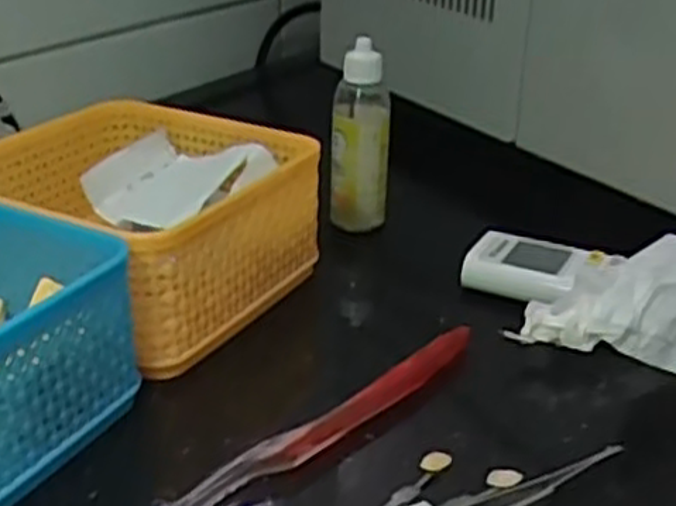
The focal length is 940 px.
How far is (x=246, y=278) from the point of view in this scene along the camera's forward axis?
0.40 m

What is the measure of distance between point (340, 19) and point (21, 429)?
0.50m

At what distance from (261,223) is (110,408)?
10.3 cm

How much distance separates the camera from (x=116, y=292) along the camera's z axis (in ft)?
1.07

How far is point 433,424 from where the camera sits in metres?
0.34

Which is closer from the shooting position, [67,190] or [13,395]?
[13,395]

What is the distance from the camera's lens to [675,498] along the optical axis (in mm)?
309

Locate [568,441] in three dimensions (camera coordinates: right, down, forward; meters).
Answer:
(0.084, 0.069, 0.340)

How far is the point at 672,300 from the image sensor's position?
1.283ft

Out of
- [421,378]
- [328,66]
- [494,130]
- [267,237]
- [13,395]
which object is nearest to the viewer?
[13,395]

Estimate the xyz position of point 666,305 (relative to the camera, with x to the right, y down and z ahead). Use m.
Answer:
(0.137, 0.022, 0.389)

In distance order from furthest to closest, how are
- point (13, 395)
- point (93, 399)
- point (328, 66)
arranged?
point (328, 66) → point (93, 399) → point (13, 395)

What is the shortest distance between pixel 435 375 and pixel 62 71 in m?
0.66

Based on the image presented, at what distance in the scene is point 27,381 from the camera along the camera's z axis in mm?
295

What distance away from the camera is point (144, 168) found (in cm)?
46.2

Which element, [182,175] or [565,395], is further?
[182,175]

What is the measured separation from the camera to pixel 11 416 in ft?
0.96

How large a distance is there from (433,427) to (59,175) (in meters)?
0.23

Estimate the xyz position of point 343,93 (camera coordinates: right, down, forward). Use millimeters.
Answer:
(3, -87, 518)

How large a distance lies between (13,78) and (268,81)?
283mm

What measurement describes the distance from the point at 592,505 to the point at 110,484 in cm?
16.2

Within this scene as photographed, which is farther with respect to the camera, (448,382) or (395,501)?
(448,382)

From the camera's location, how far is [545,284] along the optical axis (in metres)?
0.46
